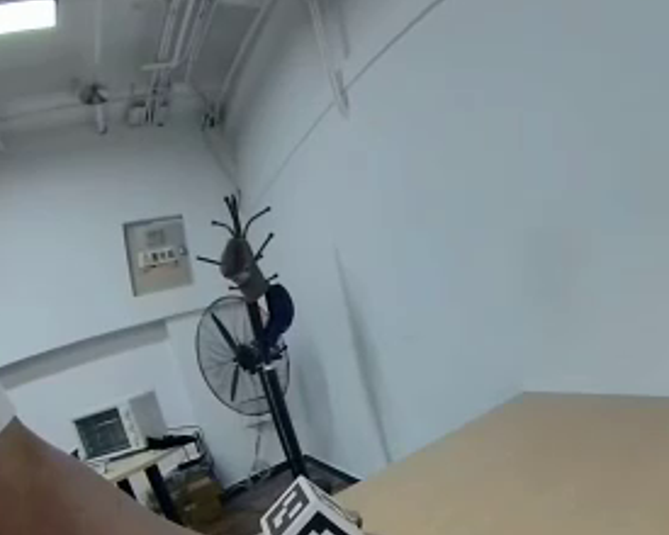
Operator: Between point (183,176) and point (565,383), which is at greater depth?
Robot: That would be point (183,176).
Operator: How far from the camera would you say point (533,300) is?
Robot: Roughly 3.1 feet.
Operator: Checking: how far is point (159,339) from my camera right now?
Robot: Around 9.8 feet.
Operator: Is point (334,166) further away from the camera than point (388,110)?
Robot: yep
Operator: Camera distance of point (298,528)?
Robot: About 0.9 feet.
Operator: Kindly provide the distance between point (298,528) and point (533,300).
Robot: Roughly 3.0 feet in a straight line.
